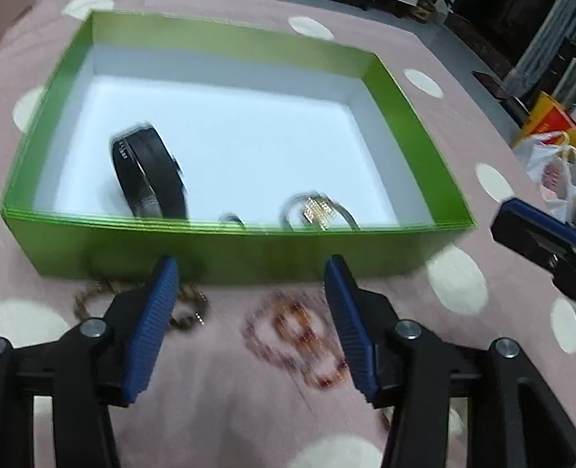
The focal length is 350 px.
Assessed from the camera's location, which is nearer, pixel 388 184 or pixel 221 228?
pixel 221 228

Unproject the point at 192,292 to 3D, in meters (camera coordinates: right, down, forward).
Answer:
(-0.056, 0.036, 0.201)

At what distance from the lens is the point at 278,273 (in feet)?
0.687

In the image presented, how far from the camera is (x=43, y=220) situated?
0.411 ft

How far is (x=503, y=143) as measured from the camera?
479 mm

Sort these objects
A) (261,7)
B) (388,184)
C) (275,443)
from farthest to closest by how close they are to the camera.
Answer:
(261,7) → (388,184) → (275,443)

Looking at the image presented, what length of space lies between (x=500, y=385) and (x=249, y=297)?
0.569 feet

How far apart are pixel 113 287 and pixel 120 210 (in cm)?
5.8

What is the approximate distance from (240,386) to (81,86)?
25.2cm

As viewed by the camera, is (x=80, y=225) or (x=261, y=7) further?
(x=261, y=7)

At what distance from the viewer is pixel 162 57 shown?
269 mm

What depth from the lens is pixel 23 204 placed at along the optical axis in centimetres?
14.0

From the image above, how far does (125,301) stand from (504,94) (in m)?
2.430

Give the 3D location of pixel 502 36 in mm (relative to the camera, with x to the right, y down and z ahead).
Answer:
(1933, -1569, 2249)

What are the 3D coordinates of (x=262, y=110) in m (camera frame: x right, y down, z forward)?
(-0.023, -0.116, 0.315)

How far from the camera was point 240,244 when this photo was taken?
16.7 centimetres

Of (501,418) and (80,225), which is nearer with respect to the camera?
(501,418)

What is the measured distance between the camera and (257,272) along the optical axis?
204 mm

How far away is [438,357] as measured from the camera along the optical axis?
74 mm

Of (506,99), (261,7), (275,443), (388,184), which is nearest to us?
(275,443)

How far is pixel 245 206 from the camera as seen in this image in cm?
25.3

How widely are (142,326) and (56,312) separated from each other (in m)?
0.133

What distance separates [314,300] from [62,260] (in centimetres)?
15.7
